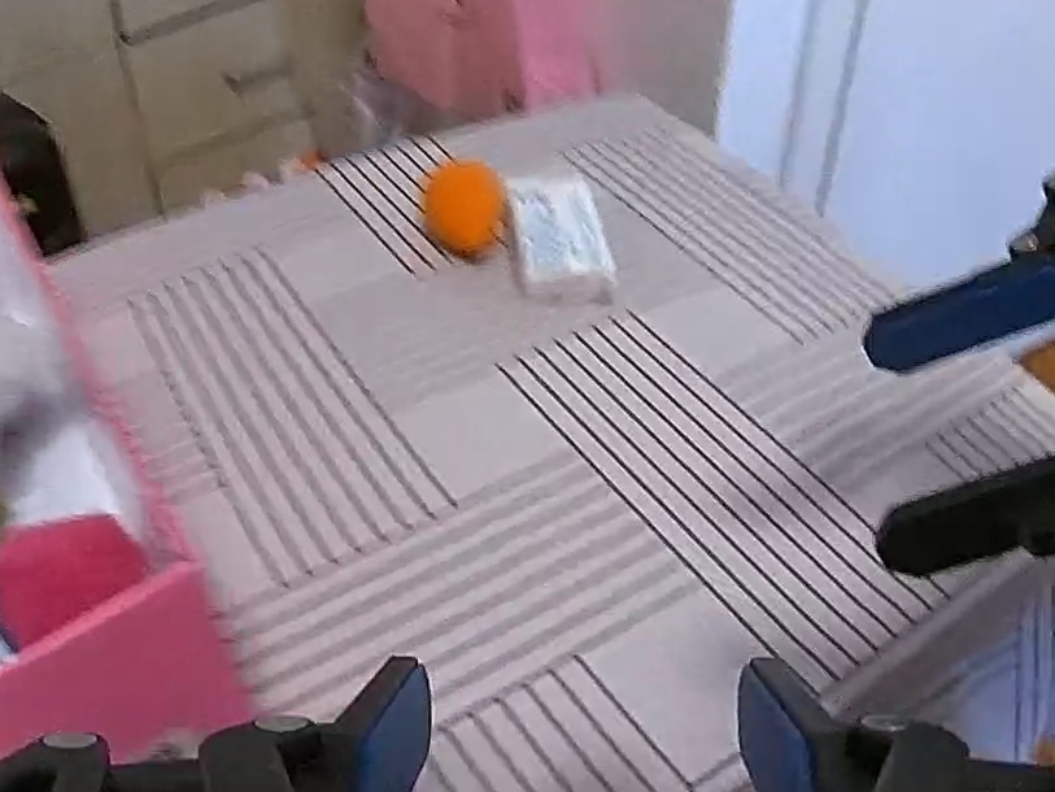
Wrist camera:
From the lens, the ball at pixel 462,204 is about 45.7 cm away.
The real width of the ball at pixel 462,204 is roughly 4.2 cm.
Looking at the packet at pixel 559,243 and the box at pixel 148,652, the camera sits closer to the box.
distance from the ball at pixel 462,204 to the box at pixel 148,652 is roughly 30.6 cm
